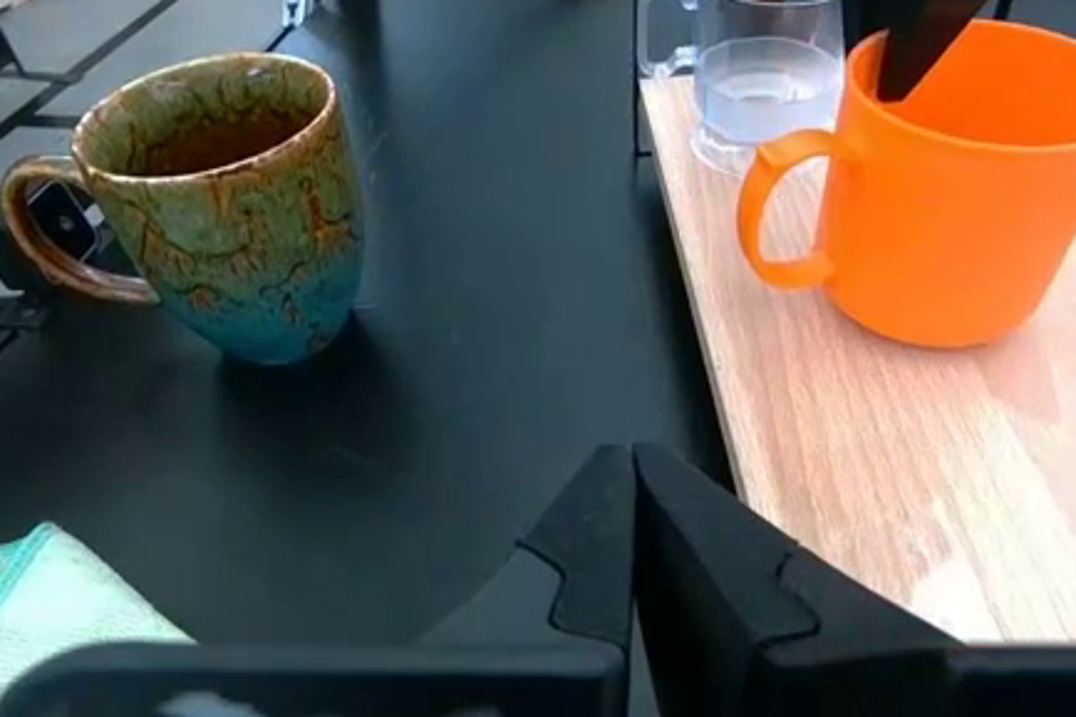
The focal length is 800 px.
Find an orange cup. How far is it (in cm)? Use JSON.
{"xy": [970, 172], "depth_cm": 23.0}
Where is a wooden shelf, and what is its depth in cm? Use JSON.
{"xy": [1042, 485], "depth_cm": 25.3}
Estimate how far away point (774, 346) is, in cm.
30.4
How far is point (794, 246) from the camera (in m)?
0.343
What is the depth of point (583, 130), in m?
0.496
